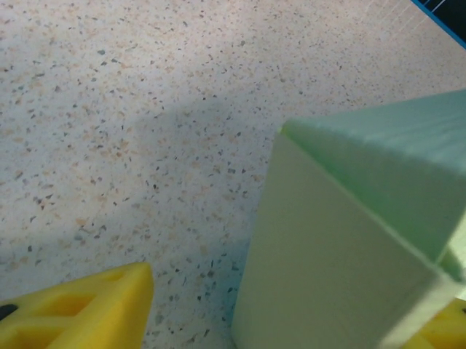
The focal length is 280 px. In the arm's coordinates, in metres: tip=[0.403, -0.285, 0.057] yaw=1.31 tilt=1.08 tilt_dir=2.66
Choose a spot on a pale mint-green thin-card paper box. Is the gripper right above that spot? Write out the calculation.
Pale mint-green thin-card paper box: at (357, 257)
Going straight down, the gripper lands at: (236, 278)
Gap right in the picture ≈ 0.003 m
Gap up in the picture ≈ -0.005 m (as if seen from straight overhead; perspective puts the point's pixel above the landing spot)
Picture right, in the arm's axes = (cos(yaw), sin(yaw)) = (cos(1.31), sin(1.31)) = (0.258, 0.966)
Picture up, in the arm's axes = (-sin(yaw), cos(yaw)) = (-0.966, 0.258)
Move = gap right × picture right + gap up × picture up = 0.003 × (0.258, 0.966) + (-0.005) × (-0.966, 0.258) = (0.006, 0.002) m
New position = tip + move = (0.403, -0.285) + (0.006, 0.002) = (0.409, -0.283) m
Length of the move = √(0.006² + 0.002²) = 0.006 m
Lined up (within 0.02 m)? 0.006 < 0.02, so yes
